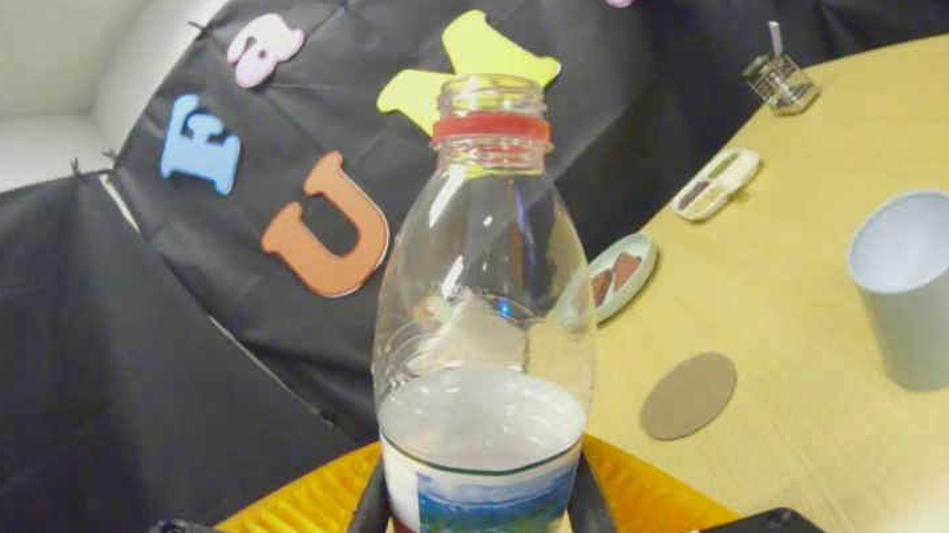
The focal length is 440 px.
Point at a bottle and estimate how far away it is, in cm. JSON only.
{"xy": [488, 322], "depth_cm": 9.3}
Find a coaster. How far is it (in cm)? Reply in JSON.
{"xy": [689, 398], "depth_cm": 31.6}
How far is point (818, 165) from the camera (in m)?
0.42
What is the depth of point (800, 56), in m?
0.70
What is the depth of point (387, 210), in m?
0.95
